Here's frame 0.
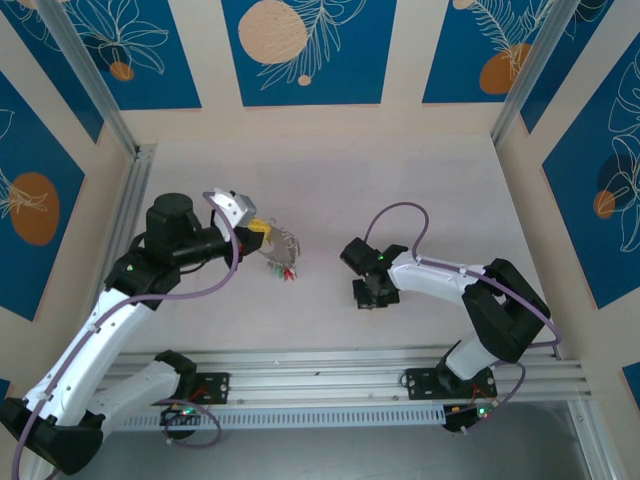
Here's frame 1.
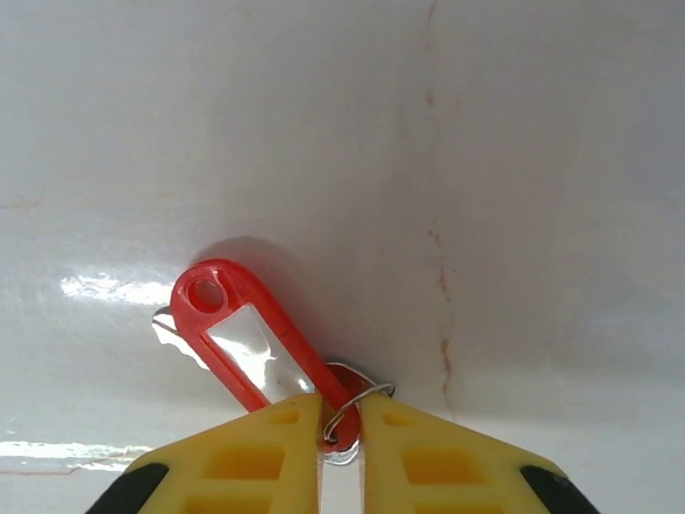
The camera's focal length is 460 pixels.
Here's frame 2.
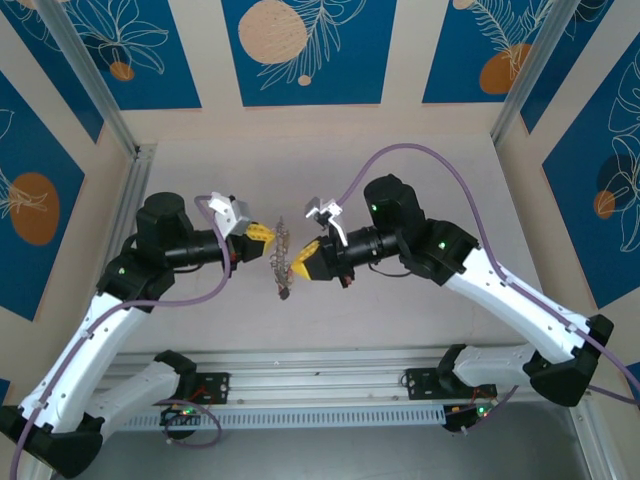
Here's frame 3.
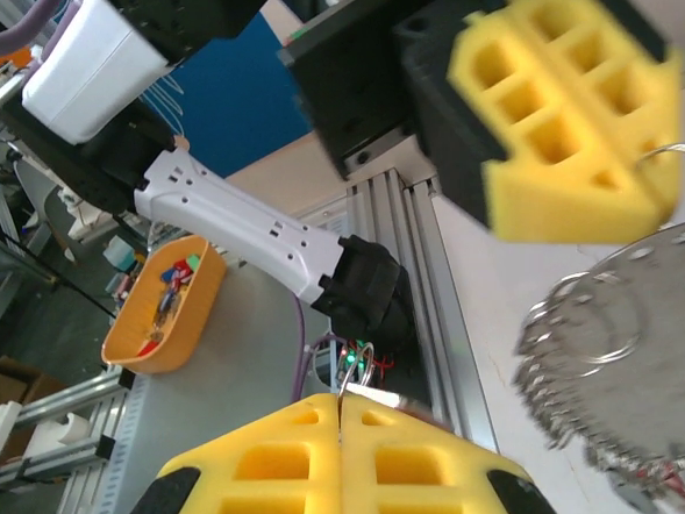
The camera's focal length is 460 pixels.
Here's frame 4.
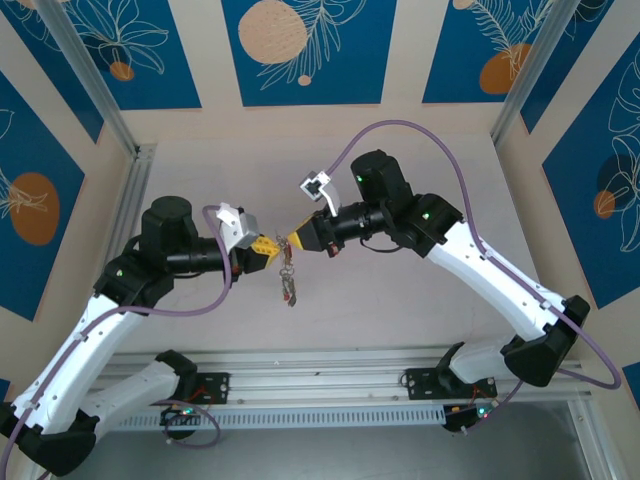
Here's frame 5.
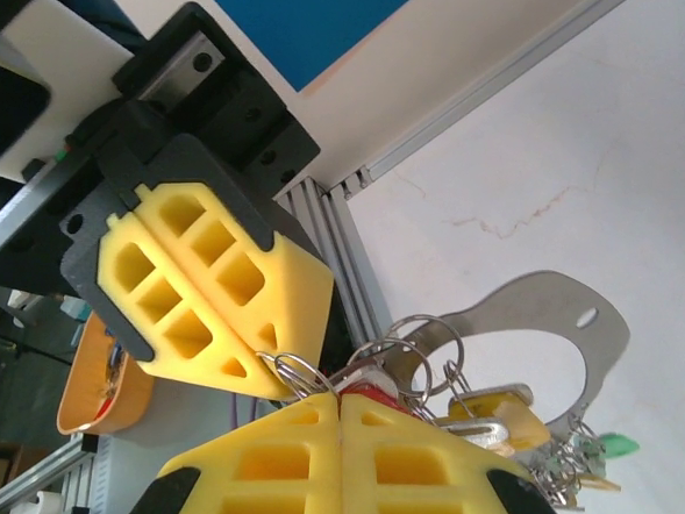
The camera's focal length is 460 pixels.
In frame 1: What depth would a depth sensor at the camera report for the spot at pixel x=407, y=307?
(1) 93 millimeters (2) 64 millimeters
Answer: (1) 93 millimeters
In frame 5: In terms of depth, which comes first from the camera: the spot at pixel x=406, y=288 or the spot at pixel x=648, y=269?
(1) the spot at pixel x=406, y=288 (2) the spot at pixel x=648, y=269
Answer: (2) the spot at pixel x=648, y=269
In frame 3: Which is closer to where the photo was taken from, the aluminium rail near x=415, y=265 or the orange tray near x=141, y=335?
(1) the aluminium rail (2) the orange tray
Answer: (1) the aluminium rail
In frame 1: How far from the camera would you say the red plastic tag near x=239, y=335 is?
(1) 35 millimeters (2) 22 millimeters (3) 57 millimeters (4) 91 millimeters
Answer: (4) 91 millimeters
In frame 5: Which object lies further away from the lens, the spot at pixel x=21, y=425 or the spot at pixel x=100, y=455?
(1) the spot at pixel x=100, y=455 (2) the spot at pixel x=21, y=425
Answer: (2) the spot at pixel x=21, y=425
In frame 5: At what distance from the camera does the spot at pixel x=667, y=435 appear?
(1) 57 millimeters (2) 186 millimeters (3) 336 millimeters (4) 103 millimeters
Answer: (3) 336 millimeters
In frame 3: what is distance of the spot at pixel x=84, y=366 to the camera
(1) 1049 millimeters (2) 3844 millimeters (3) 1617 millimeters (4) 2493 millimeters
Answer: (4) 2493 millimeters
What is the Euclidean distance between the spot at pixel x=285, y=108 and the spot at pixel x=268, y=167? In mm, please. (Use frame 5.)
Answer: 22 millimeters.
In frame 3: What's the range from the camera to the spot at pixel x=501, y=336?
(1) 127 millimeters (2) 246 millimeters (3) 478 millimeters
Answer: (3) 478 millimeters
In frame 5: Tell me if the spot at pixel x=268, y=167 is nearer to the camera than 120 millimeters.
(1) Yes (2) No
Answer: (2) No
